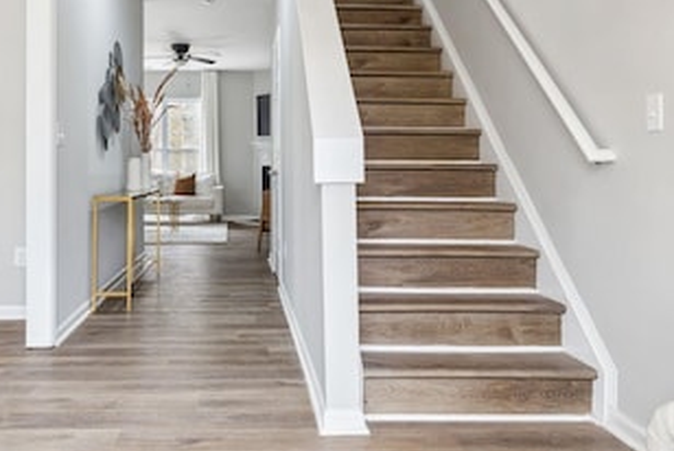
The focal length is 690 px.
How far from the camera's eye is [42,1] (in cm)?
315

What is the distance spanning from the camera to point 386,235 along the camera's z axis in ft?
10.6

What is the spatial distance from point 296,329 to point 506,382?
118 cm

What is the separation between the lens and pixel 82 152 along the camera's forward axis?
395 centimetres

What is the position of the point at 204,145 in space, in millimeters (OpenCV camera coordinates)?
(-2175, -1307, 11068)

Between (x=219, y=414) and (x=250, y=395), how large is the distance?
235 millimetres

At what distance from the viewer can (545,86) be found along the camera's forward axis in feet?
8.89

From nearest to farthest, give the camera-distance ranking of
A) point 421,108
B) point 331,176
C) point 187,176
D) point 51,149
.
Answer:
point 331,176 < point 51,149 < point 421,108 < point 187,176

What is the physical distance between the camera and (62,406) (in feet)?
8.51

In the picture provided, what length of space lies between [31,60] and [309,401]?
2060 millimetres

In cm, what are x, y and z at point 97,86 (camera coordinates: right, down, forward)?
(-157, -91, 433)

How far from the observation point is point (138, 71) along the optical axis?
599cm

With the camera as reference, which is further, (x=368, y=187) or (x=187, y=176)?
(x=187, y=176)

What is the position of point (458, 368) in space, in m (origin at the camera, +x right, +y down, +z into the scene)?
(0.42, 0.50, 2.64)

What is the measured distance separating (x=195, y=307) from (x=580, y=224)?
243 cm

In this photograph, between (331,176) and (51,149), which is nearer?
(331,176)

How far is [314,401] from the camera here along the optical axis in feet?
8.81

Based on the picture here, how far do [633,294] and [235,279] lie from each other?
339 centimetres

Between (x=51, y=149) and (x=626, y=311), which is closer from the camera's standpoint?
(x=626, y=311)

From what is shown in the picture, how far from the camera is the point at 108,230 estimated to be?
469 centimetres

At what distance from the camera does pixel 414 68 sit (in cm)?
421

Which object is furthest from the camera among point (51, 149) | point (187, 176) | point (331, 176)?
point (187, 176)

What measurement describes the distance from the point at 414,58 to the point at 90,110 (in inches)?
79.6
